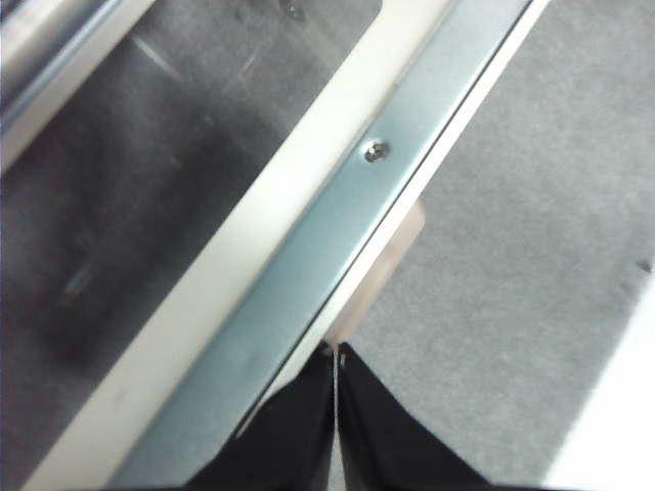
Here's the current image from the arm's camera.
> If I'm looking through this camera, how far away is the surface at (293, 212)? Answer in a sentence.
The distance from the camera to the surface at (293, 212) comes out to 3.9 inches.
> Which one is closer up, the surface at (261, 220) or the surface at (457, 449)? Answer in a sentence.
Measured from the camera, the closer of the surface at (261, 220) and the surface at (457, 449) is the surface at (261, 220).
> What depth does the camera see the surface at (530, 147) at? Tell me briefly.
The surface at (530, 147) is at a depth of 9.6 inches.
> How far does the camera sit from the surface at (507, 193)? Answer in a sentence.
The estimated depth of the surface at (507, 193) from the camera is 9.4 inches.
